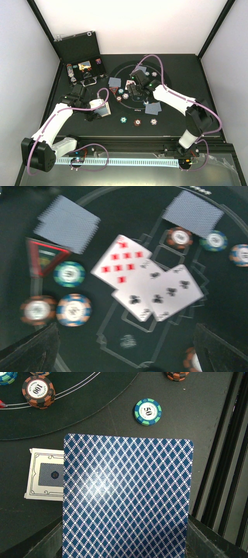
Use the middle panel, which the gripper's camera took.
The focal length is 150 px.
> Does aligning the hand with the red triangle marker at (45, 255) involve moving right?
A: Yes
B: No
B: No
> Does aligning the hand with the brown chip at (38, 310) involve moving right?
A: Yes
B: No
B: No
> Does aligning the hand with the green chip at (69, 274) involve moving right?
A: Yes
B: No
B: No
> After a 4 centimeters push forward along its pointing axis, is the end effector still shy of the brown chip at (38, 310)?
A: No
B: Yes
B: Yes
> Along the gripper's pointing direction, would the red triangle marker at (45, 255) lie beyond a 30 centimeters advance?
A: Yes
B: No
B: No
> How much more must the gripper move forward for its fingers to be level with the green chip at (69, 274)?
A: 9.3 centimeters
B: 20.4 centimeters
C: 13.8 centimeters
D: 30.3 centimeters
C: 13.8 centimeters
